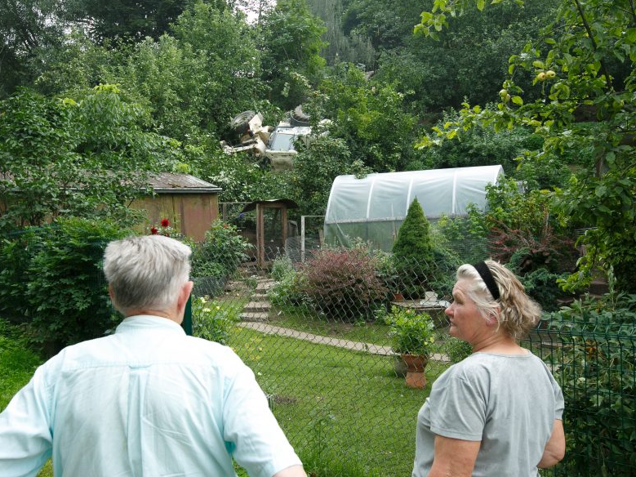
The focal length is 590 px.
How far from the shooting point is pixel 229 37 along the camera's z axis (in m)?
26.2

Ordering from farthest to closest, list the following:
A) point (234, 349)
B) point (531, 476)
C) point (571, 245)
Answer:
1. point (571, 245)
2. point (234, 349)
3. point (531, 476)

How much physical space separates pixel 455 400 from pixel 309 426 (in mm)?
3444

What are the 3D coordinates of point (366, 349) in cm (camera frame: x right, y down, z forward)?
(42, 96, 516)

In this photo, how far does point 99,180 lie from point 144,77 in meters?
15.2

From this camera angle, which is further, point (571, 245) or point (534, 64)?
point (571, 245)

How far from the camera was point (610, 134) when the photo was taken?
3382 mm

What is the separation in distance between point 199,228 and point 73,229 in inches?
364

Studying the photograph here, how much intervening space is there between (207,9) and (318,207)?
1353cm

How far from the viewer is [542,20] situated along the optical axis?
989 inches

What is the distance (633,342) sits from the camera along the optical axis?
2.58 meters

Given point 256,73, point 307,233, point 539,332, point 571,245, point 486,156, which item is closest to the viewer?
point 539,332

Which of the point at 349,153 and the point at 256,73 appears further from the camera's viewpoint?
the point at 256,73

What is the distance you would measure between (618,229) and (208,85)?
74.7 ft

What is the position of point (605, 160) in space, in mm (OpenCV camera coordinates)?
(1629, -442, 3388)

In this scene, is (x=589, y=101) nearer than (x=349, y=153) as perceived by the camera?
Yes

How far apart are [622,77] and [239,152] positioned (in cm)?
1565

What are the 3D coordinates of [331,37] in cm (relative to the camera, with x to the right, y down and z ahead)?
(87, -1275, 3750)

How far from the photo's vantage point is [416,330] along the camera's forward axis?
6.56 meters

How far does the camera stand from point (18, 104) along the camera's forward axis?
8355mm

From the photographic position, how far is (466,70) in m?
26.3

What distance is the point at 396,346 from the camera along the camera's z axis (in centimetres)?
666

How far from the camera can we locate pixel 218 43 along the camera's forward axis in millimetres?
26201
